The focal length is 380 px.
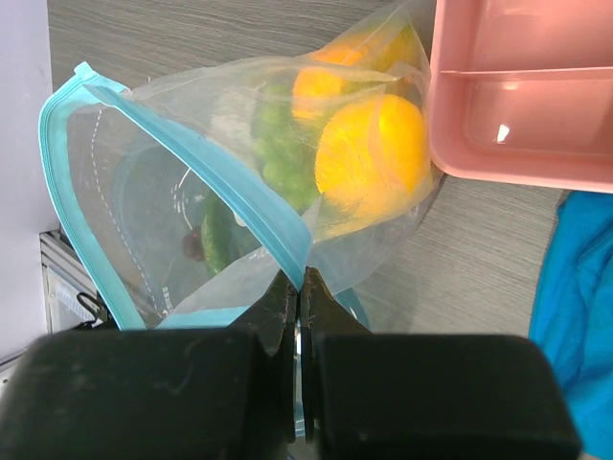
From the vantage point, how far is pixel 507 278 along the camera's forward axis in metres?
0.318

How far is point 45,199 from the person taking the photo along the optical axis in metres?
0.741

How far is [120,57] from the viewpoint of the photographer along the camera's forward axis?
50.5cm

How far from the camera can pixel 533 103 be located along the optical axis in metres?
0.275

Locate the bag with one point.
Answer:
[163, 154]

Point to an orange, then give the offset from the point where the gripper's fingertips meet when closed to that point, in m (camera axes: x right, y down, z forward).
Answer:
[370,158], offset (0.042, -0.062, 0.085)

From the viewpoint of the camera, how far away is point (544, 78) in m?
0.257

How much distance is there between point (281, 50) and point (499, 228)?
266mm

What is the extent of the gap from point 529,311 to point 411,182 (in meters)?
0.169

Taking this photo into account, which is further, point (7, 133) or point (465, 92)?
point (7, 133)

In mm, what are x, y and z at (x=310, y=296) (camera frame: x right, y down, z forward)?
(1, 19, 107)

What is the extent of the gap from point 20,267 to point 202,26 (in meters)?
0.654

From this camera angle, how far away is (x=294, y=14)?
358mm

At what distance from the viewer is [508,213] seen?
30.5 cm

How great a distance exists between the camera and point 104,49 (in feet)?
1.694

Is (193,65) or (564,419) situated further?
(193,65)

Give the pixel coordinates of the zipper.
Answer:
(239, 187)

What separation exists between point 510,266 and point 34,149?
792 millimetres

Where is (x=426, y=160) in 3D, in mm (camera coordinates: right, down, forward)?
(81, -47, 255)

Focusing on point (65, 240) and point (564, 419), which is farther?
point (65, 240)
